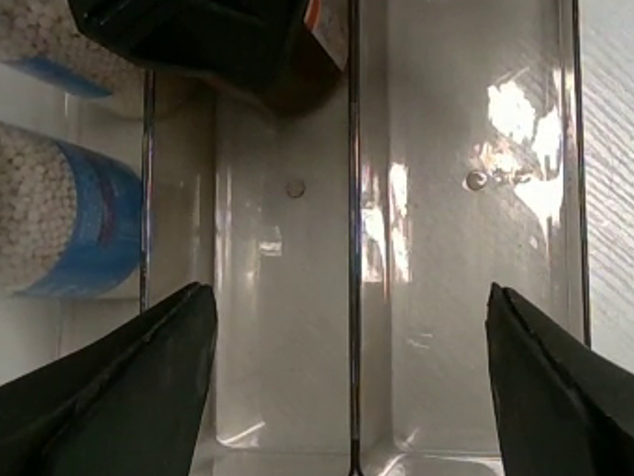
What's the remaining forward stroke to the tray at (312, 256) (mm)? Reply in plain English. Depth-wise, along the approach, the tray at (312, 256) lies in front of the fingers by 108 mm.
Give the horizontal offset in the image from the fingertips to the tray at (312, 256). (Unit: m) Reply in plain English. Compared with the fingertips, the tray at (312, 256) sits off to the side by 0.024 m to the left.
